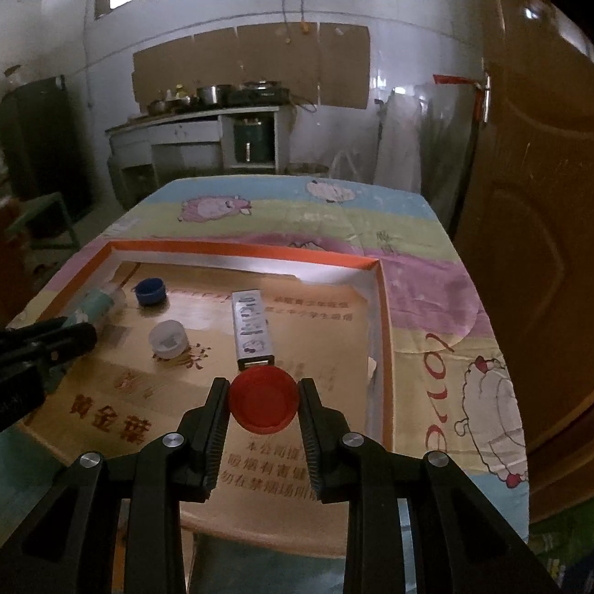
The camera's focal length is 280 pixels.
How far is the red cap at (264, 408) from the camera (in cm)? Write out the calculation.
Physical size ≈ 2.9 cm
Edge pixels: (258, 366), (269, 433)
Size in the image = √((269 - 258)² + (433 - 366)²) = 68 px
Distance from the camera = focal length · physical size / size in the image = 280 · 2.9 / 68 = 11.9 cm
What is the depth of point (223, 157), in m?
1.50
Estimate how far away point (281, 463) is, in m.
0.15
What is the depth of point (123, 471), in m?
0.06
